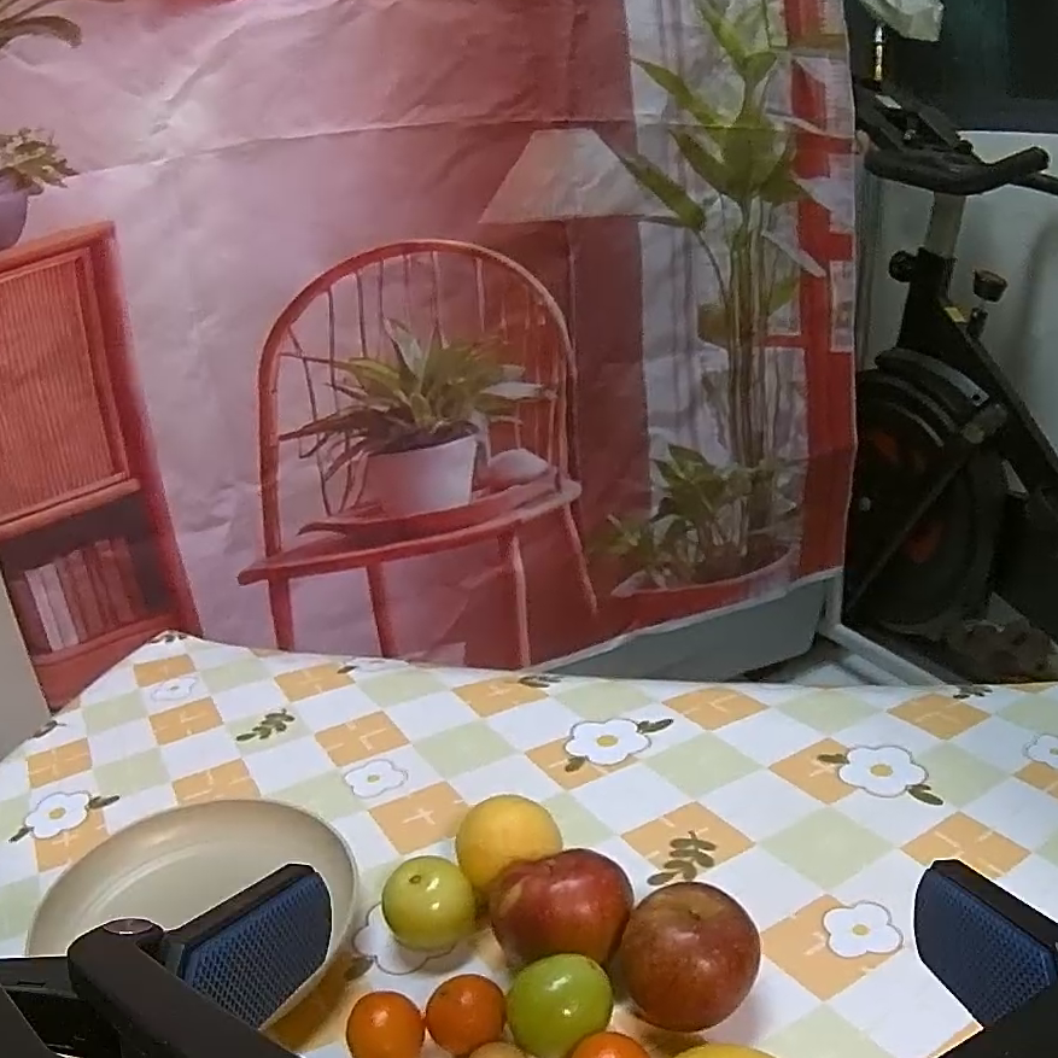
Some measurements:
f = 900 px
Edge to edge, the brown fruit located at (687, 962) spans 5.9 centimeters.
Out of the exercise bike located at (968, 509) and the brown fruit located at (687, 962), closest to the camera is the brown fruit.
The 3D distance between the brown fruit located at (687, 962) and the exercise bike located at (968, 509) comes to 118.5 centimeters.
